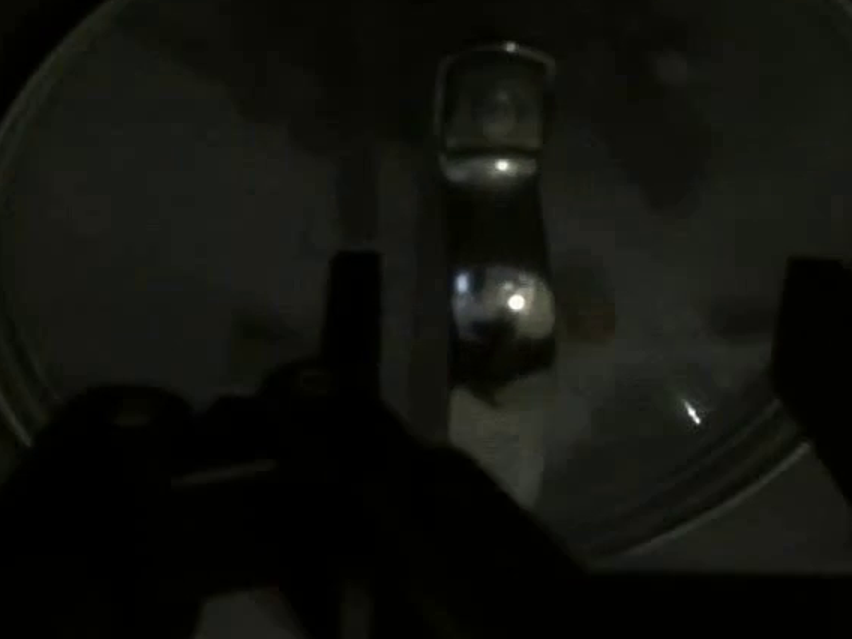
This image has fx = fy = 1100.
How long is the shiny metal handle @ (491, 84) (mm)? Roughly is fine. Answer: 49 mm end to end.
How wide is the shiny metal handle @ (491, 84) from the gripper's point of view (mm)? Roughly is fine. Answer: I'd say 14 mm.
